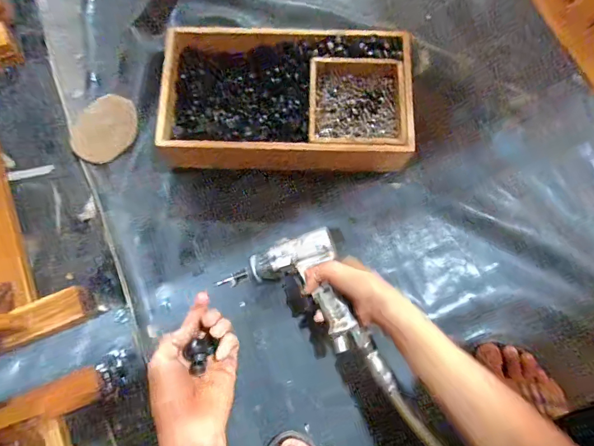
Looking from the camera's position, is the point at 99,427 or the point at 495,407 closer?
the point at 495,407

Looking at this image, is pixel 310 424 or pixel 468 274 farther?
pixel 468 274

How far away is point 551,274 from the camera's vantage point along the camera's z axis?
572 mm

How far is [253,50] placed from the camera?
59.6 cm

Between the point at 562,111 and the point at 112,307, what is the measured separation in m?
0.77

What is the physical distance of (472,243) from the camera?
58.9cm

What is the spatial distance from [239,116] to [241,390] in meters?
0.41

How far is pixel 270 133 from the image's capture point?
0.57 metres

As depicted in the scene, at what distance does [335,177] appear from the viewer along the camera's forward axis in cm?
60.7

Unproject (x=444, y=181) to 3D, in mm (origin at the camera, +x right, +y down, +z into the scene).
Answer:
(233, -65, 602)

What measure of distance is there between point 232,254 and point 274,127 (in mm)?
205

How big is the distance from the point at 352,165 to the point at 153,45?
38.3 cm

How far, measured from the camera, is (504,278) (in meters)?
0.58

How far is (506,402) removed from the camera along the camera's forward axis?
1.139ft

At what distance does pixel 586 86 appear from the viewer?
63.3 centimetres

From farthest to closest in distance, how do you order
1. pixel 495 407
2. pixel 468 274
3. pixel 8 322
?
1. pixel 468 274
2. pixel 8 322
3. pixel 495 407

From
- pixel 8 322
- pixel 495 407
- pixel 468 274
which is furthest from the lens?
pixel 468 274

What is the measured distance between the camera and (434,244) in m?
0.59

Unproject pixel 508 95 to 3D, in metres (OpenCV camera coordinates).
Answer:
(0.341, -0.206, 0.614)

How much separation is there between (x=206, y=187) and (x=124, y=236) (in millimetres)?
142

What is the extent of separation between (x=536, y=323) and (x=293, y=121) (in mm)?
465

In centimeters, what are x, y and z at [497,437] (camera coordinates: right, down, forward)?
(18.0, 19.2, 34.1)
